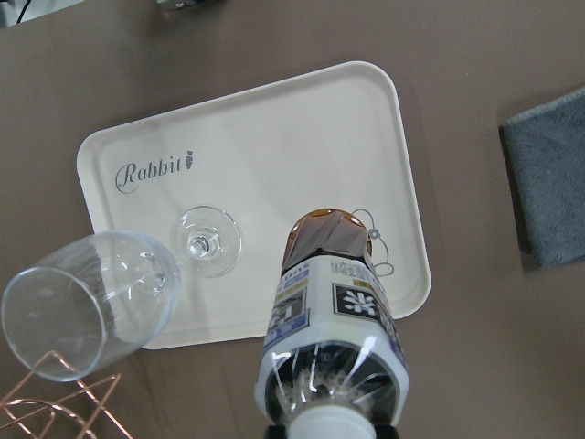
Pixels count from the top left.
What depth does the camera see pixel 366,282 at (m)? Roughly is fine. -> 0.19 m
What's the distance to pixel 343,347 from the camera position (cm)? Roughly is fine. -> 14 cm
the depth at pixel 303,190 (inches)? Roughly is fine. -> 15 in
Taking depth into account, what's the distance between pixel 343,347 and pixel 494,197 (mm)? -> 264 mm
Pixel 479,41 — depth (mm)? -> 333 mm
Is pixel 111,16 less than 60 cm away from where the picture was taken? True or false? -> true
